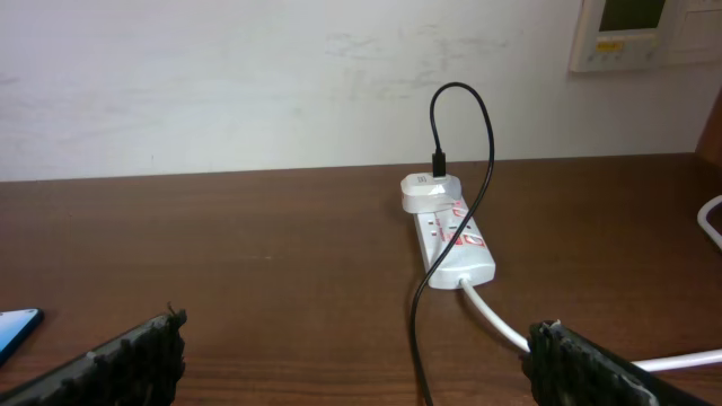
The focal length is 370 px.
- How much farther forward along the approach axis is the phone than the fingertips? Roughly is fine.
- 19 cm
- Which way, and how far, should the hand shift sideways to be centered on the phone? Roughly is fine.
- Left 31 cm
